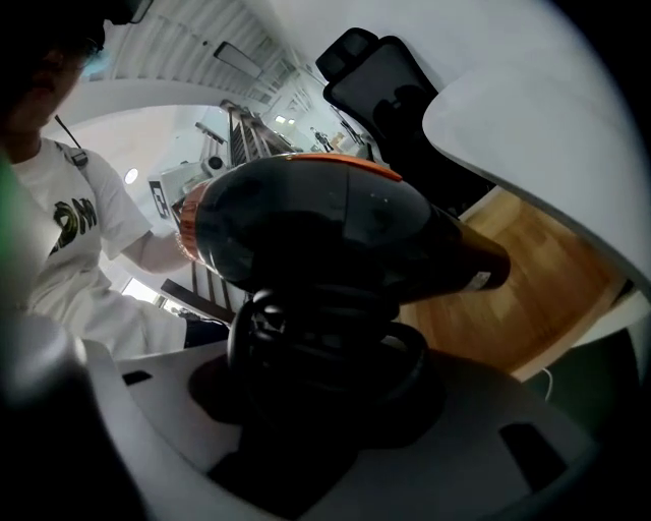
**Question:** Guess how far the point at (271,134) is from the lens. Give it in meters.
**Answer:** 1.709 meters

